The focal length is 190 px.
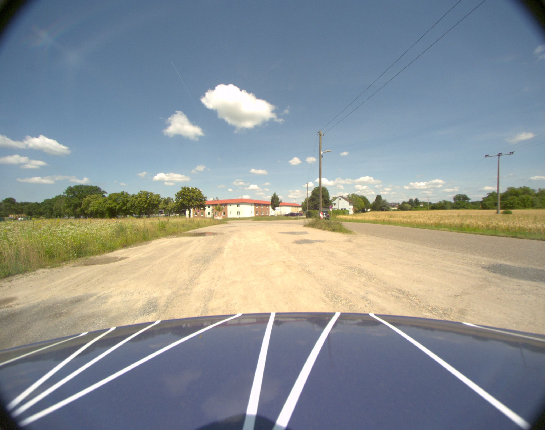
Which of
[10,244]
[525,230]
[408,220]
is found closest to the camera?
[10,244]

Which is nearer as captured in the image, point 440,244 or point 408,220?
point 440,244

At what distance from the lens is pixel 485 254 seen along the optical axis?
6201mm

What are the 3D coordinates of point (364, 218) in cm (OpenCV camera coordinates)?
(1156, 17, 2444)

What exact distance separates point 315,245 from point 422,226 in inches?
462

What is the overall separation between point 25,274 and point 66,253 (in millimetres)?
1540

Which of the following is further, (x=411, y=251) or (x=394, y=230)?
(x=394, y=230)

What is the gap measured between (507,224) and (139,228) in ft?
70.3

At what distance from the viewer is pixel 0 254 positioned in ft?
17.2

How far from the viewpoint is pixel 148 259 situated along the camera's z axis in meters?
7.33

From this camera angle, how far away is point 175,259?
7.25m

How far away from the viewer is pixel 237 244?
10.0 meters

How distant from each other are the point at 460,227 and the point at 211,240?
51.3ft

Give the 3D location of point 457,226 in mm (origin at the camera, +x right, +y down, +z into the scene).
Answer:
(11810, 624, 12289)

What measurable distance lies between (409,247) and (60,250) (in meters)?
13.3

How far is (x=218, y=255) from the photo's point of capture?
760cm

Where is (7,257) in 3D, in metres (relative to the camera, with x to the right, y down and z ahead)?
(-7.94, 1.20, 5.72)

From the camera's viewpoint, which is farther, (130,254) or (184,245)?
(184,245)

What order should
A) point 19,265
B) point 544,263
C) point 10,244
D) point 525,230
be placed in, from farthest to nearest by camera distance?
point 525,230
point 10,244
point 19,265
point 544,263

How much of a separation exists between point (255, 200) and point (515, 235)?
73.3 meters

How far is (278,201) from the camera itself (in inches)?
1778

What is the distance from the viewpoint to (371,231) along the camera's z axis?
12.9 meters

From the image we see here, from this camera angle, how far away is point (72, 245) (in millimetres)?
7715
